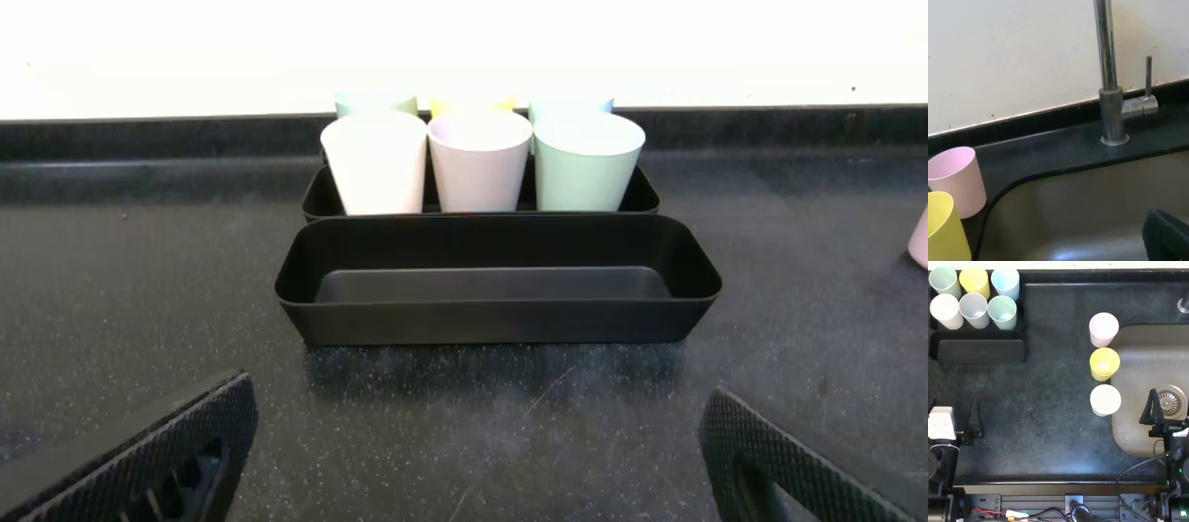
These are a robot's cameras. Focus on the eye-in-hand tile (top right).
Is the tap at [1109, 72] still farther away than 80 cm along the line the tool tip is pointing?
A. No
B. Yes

A

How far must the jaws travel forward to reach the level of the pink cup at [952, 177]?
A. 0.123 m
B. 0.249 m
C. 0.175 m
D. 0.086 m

C

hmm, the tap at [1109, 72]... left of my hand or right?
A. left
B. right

B

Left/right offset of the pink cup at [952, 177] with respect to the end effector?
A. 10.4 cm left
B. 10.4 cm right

A

